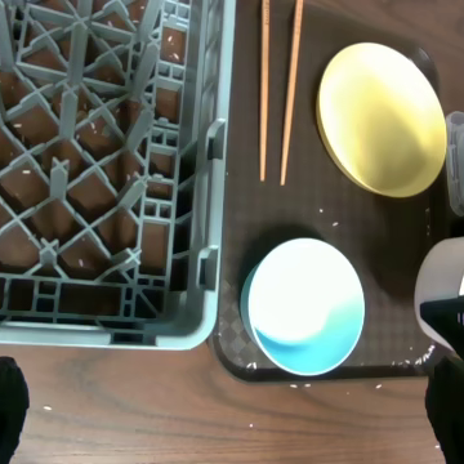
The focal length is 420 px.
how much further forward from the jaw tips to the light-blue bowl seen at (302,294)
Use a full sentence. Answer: Depth-wise, along the approach, the light-blue bowl seen at (302,294) lies in front of the fingers by 27 cm.
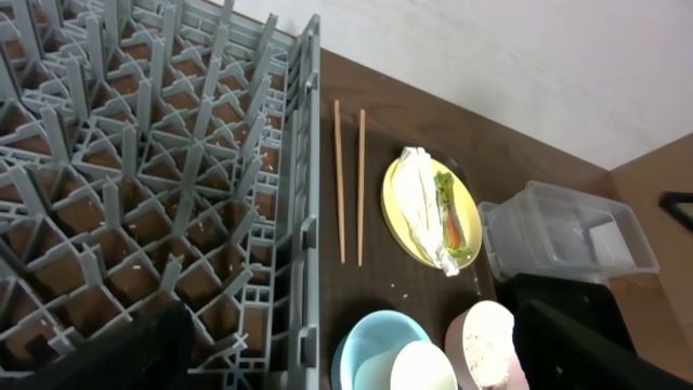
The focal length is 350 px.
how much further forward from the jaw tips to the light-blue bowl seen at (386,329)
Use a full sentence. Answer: Depth-wise, along the approach, the light-blue bowl seen at (386,329) lies in front of the fingers by 21 cm.
